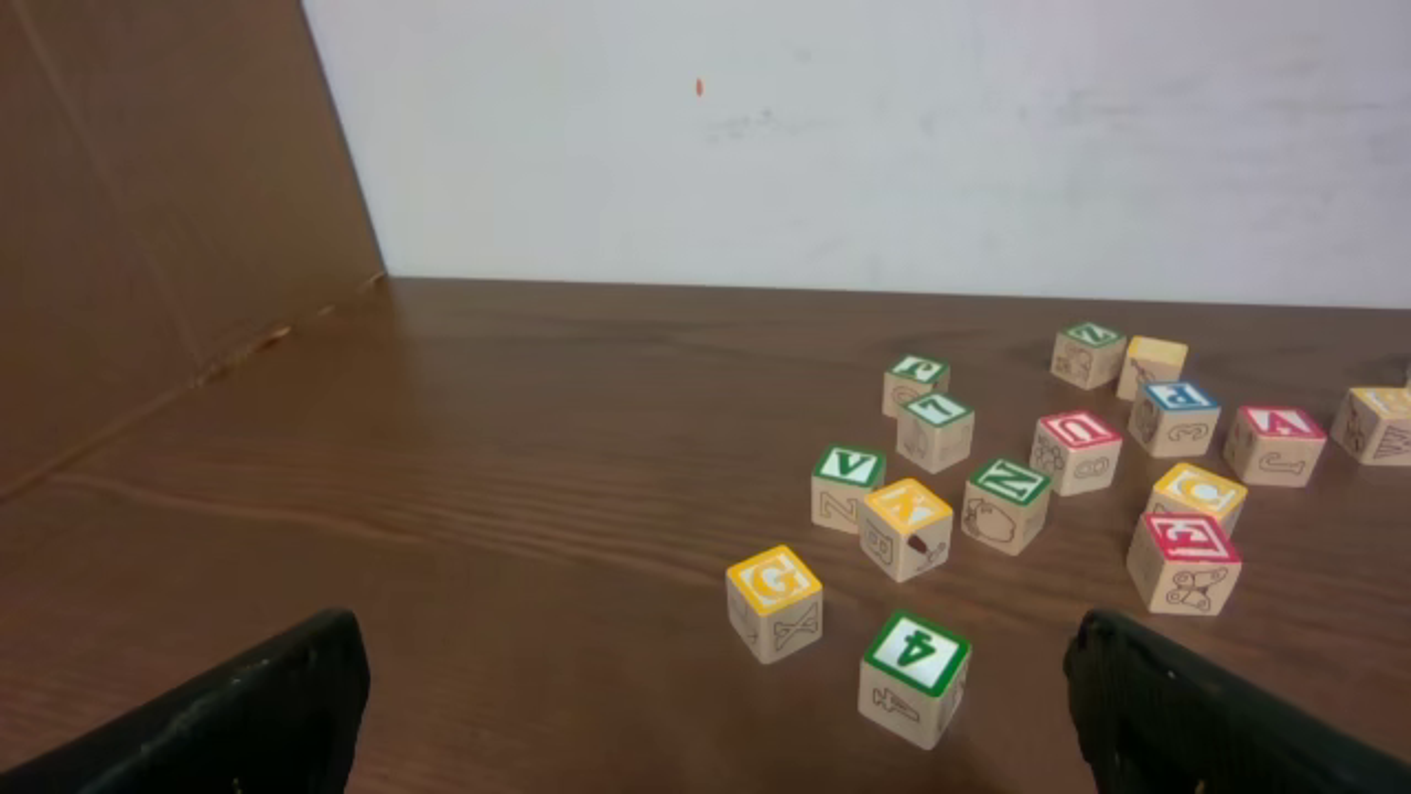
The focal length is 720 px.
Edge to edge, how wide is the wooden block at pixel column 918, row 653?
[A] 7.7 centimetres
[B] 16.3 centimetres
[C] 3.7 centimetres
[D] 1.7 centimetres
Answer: [C] 3.7 centimetres
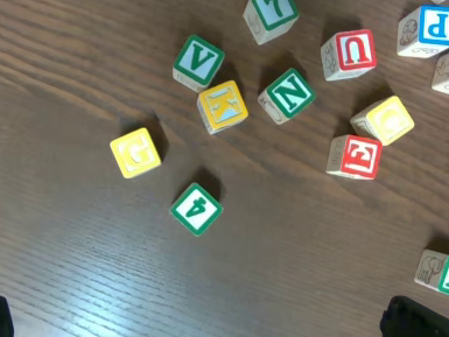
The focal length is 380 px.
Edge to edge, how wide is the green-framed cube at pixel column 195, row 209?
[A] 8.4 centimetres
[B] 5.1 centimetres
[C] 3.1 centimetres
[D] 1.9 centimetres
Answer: [C] 3.1 centimetres
